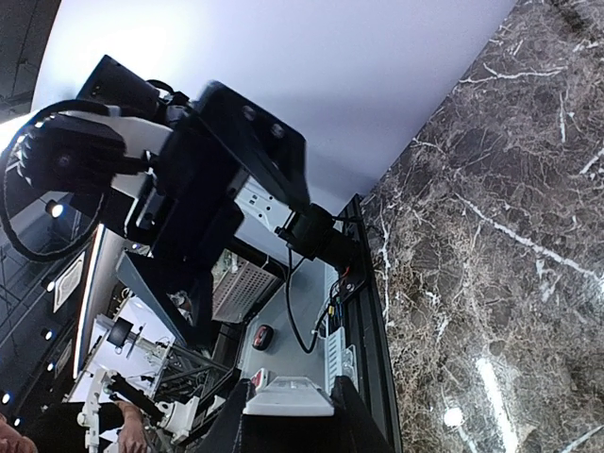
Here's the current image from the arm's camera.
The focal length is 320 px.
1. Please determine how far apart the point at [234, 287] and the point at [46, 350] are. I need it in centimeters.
517.2
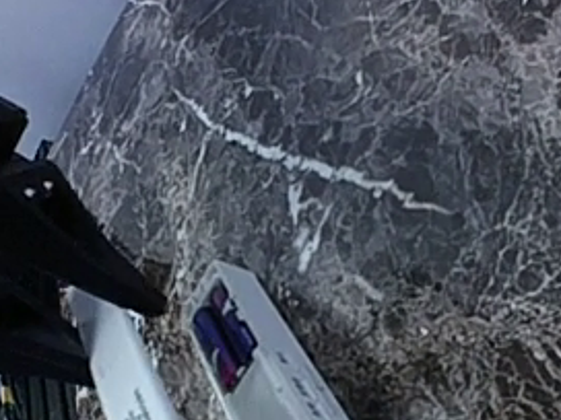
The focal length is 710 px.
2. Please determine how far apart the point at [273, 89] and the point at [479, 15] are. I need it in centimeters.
12.9
